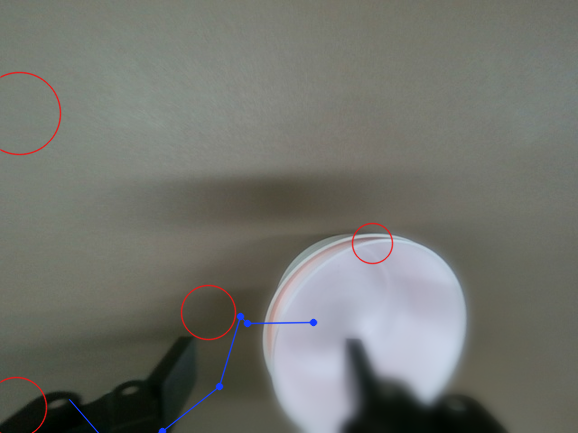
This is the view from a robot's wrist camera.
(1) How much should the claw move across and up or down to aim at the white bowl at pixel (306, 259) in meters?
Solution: right 0.019 m, up 0.036 m
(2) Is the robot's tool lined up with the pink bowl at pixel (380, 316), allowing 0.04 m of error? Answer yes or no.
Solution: no
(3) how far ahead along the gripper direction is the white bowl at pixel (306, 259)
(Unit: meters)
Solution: approximately 0.041 m
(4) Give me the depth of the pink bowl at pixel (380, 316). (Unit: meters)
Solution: approximately 0.242 m
